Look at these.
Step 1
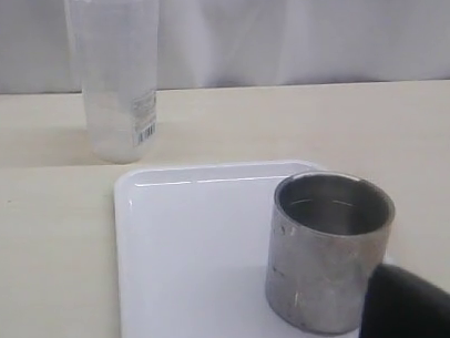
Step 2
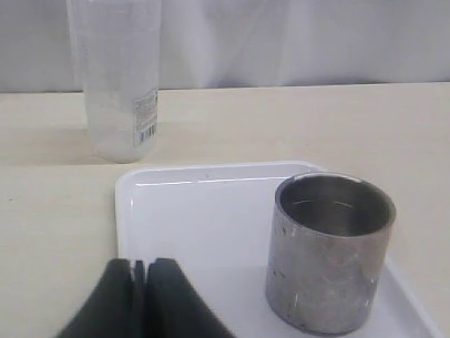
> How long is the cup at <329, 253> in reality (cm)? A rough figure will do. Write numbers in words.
Ten centimetres.
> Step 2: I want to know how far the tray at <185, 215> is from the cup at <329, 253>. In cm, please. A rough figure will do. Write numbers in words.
Sixteen centimetres.
